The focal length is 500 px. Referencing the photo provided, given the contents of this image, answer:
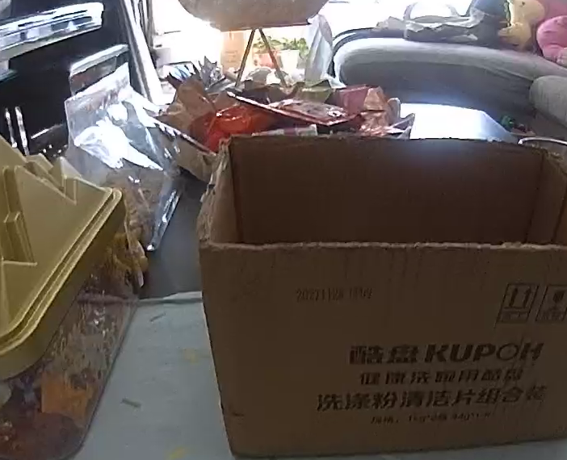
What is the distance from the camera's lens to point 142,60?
2.446 m

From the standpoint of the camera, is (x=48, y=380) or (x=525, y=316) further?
(x=48, y=380)

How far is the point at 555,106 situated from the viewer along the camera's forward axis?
4.931 feet

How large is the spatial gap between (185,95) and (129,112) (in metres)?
0.084

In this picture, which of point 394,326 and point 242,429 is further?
point 242,429

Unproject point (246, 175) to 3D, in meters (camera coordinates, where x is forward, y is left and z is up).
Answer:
(0.337, 0.025, 0.037)

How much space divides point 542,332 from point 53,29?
201.9cm

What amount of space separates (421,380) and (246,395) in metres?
0.090

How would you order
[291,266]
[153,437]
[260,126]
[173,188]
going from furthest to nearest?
[173,188] > [260,126] > [153,437] > [291,266]

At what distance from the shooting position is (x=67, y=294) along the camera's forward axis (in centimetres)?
28.4

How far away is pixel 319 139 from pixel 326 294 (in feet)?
0.475

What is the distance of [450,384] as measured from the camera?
0.239m

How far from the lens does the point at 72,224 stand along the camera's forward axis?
12.79 inches

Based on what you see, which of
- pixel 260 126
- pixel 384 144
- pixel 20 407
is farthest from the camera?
pixel 260 126

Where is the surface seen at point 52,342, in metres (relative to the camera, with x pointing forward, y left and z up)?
(0.278, 0.143, -0.063)

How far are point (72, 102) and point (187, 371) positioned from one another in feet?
0.953

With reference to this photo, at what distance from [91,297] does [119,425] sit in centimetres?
9.2

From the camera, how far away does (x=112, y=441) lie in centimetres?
28.9

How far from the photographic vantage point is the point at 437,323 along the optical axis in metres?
0.218

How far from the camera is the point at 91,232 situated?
13.14 inches

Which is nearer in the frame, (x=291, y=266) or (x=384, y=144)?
(x=291, y=266)

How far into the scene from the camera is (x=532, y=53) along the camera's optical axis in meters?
2.071

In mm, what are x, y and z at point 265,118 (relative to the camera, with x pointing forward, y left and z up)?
(528, 20, 122)
